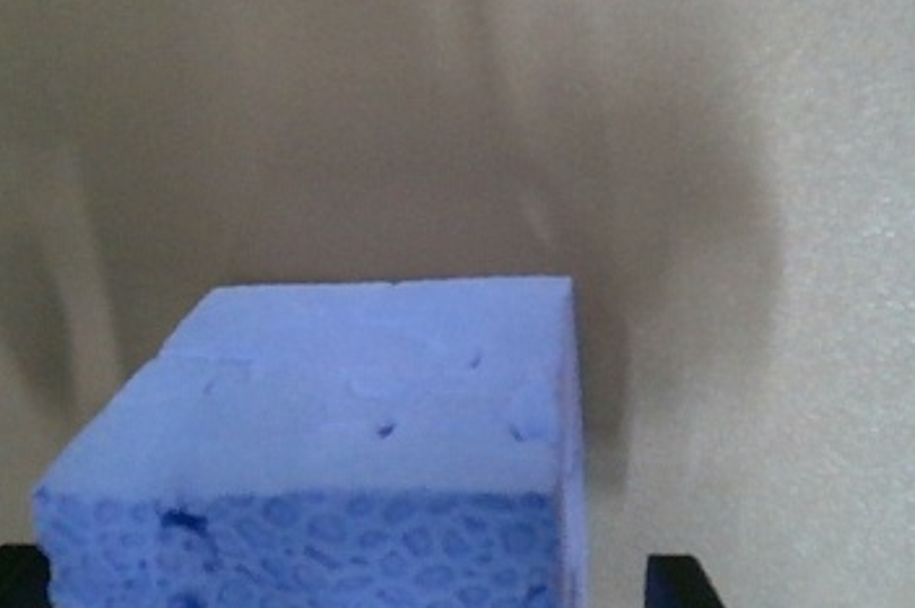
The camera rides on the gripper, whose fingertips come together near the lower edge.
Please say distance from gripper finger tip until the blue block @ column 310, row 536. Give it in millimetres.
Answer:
65 mm
